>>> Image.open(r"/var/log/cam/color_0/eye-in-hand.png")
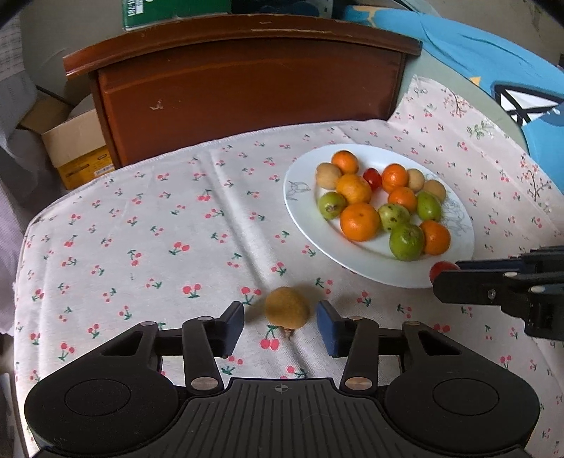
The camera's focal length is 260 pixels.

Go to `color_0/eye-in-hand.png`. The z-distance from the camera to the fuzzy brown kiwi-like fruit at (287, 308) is 15.7cm.
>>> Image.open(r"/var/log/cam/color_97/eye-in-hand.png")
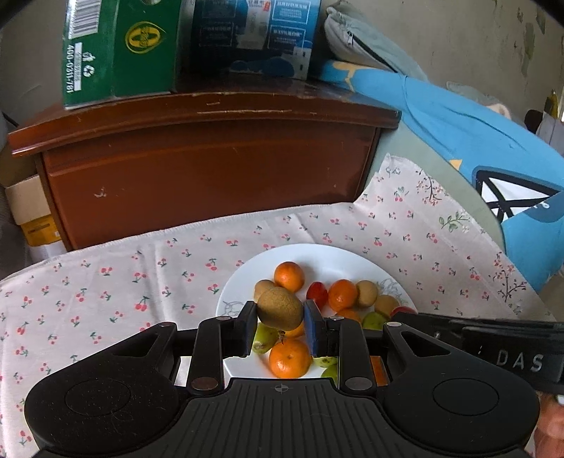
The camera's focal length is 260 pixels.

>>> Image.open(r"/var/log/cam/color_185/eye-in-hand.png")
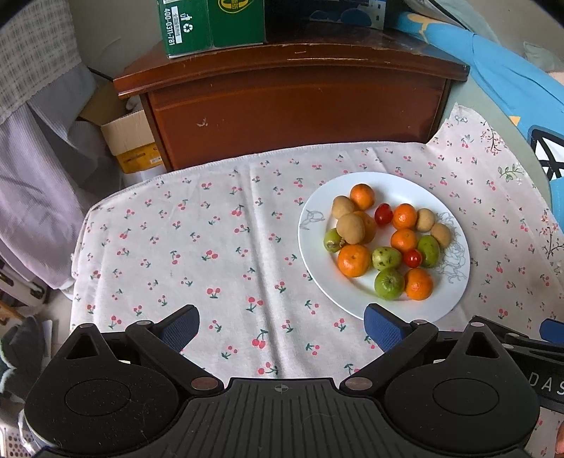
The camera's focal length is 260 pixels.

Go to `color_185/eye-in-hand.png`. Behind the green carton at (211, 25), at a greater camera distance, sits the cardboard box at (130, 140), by 21.0cm.
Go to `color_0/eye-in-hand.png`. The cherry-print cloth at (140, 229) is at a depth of 21.9cm.
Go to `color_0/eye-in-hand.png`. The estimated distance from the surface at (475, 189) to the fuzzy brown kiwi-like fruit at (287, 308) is 32.7cm.
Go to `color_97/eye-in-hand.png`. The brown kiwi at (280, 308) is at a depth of 14.4cm.
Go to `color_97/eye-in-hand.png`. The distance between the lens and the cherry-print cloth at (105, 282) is 23.1cm.
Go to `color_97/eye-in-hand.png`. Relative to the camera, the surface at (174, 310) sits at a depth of 22.7cm.
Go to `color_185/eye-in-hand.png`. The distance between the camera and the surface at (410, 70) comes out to 26.4cm.
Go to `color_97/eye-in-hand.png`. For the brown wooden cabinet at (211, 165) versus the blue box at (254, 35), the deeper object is the blue box.
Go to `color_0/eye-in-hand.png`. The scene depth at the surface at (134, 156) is 27.6cm.
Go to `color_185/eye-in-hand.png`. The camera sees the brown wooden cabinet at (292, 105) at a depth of 31.1cm.
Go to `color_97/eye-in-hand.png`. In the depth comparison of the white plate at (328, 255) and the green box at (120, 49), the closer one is the green box.
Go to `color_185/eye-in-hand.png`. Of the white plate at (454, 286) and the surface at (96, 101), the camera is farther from the surface at (96, 101).
